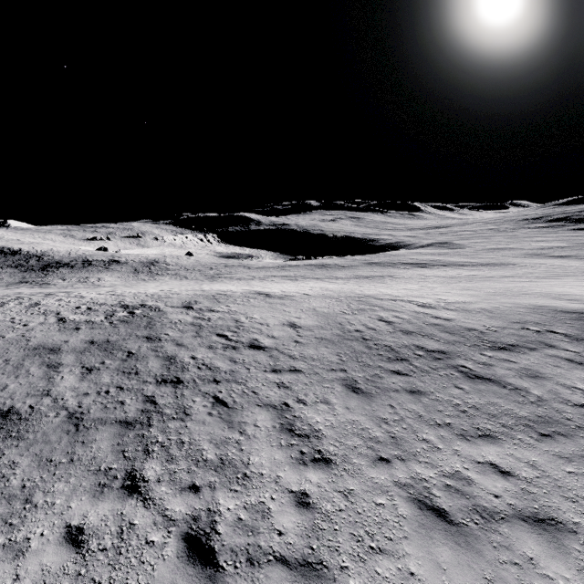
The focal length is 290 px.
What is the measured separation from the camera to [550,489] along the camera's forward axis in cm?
565

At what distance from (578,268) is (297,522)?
174ft

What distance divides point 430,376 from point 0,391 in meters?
14.4

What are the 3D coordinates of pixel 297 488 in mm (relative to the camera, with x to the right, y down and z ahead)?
(102, 3985, 5918)

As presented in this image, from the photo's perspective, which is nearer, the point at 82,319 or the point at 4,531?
the point at 4,531

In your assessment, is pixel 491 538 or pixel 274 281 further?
pixel 274 281

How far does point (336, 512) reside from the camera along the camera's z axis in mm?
5387

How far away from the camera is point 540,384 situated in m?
9.11

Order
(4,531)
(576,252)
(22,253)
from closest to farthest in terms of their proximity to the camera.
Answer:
(4,531) < (576,252) < (22,253)

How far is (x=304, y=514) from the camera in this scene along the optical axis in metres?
5.38

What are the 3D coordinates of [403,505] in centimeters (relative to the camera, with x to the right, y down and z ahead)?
(210, 399, 547)

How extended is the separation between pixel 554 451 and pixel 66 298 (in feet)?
94.8

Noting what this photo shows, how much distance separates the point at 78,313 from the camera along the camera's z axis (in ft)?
59.4

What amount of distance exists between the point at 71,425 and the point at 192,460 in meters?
3.97

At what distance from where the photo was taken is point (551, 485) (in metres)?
5.73

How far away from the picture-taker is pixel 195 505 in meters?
5.64

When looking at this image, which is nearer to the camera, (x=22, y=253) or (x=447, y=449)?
(x=447, y=449)

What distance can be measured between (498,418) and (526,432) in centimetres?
64

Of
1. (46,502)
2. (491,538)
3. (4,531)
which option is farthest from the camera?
(46,502)

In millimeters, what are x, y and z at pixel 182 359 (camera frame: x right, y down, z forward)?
(-4380, 2708, 11633)

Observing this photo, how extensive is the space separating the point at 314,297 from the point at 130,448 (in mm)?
16056

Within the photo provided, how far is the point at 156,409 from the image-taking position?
8617 millimetres

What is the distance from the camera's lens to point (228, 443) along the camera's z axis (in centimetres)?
719
